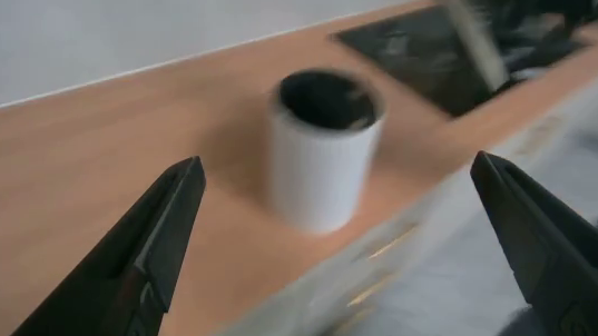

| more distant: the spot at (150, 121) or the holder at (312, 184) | the spot at (150, 121) |
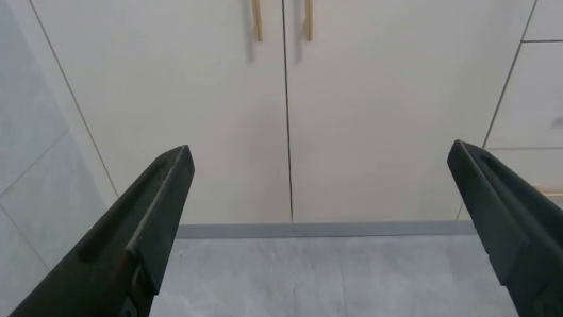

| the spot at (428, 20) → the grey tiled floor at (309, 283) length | 25.3 inches |
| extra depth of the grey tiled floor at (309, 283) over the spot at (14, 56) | 11.2 inches |
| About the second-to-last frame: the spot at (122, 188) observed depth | 23.4 inches |
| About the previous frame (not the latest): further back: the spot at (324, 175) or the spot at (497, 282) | the spot at (497, 282) |
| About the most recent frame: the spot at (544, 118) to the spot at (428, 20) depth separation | 4.5 inches |
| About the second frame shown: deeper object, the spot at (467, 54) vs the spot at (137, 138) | the spot at (137, 138) |
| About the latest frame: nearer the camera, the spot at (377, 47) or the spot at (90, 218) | the spot at (377, 47) |
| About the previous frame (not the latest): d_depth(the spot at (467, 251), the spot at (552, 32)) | 13.2 inches |
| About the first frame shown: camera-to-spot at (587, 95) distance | 40.8 inches |
